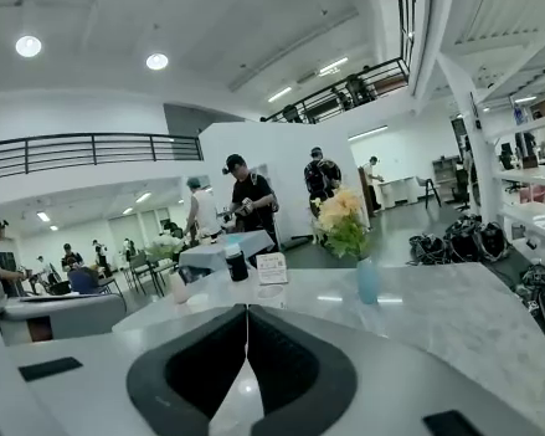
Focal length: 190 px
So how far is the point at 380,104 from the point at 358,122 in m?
It comes to 0.72 meters.
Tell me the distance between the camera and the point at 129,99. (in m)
Maybe 3.63 meters.
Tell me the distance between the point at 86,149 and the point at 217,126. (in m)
~3.30 meters
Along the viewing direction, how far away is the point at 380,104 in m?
It's roughly 3.99 meters from the lens.
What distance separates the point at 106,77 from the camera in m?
It's roughly 2.87 meters from the lens.
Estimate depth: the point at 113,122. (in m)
About 3.27 meters from the camera.
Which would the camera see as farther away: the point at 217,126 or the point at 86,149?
The more distant is the point at 217,126.
